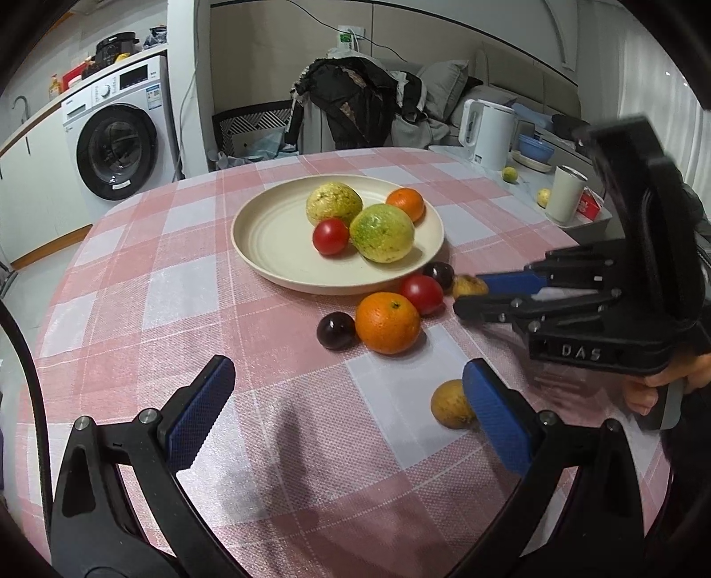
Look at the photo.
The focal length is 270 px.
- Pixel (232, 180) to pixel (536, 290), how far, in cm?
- 42.9cm
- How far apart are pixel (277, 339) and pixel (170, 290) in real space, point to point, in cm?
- 12.1cm
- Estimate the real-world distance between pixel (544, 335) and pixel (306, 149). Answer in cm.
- 146.1cm
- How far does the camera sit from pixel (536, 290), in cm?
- 16.4cm
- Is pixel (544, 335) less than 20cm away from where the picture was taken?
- yes
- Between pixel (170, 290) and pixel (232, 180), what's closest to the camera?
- pixel (170, 290)
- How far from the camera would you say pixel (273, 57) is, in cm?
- 128.7cm
